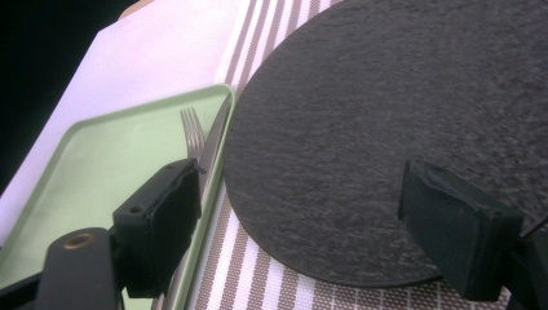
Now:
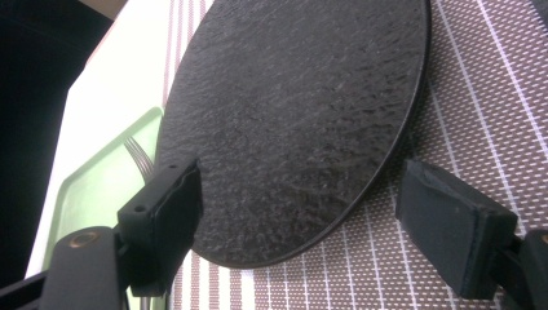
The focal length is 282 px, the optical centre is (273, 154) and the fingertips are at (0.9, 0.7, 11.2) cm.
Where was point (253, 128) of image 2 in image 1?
[348, 144]
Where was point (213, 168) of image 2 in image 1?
[290, 169]
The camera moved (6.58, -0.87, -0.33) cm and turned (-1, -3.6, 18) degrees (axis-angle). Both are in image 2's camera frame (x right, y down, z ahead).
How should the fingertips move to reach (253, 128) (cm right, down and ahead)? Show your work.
Same point in image 1: (348, 144)
Lens distortion: small
Without the rotation = (348, 144) rotated by (1, 3.6, -18) degrees = (359, 113)
Parallax in x = 359 - 253 = 106 px
Pixels from centre = 359 - 273 = 86 px
Depth = (focal length * move right - pixels from centre * move ahead) / parallax = (282 * 6.58 - 86 * (-0.33)) / 106 = (1855.56 - (-28.38)) / 106 = 1883.94 / 106 = 17.8 cm
Right of the camera = (x - centre x) * depth / focal length = (253 - 273) * 17.8 / 282 = -1.3 cm
Down from the camera = (y - centre y) * depth / focal length = (128 - 154) * 17.8 / 282 = -1.6 cm
Offset = (right, down, depth) - fingertips = (-1.3, -1.6, 17.8) - (0.9, 0.7, 11.2) = (-2.2, -2.3, 6.6) cm
Between the fingers? no
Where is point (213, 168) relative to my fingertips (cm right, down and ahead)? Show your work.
Same point in image 1: (290, 169)
Lens distortion: small
Without the rotation = (290, 169) rotated by (1, 3.6, -18) degrees = (311, 155)
Parallax in x = 311 - 213 = 98 px
Pixels from centre = 311 - 273 = 38 px
Depth = (focal length * move right - pixels from centre * move ahead) / parallax = (282 * 6.58 - 38 * (-0.33)) / 98 = (1855.56 - (-12.54)) / 98 = 1868.1 / 98 = 19.1 cm
Right of the camera = (x - centre x) * depth / focal length = (213 - 273) * 19.1 / 282 = -4.1 cm
Down from the camera = (y - centre y) * depth / focal length = (168 - 154) * 19.1 / 282 = 0.9 cm
Offset = (right, down, depth) - fingertips = (-4.1, 0.9, 19.1) - (0.9, 0.7, 11.2) = (-5.0, 0.2, 7.9) cm
Between the fingers? no
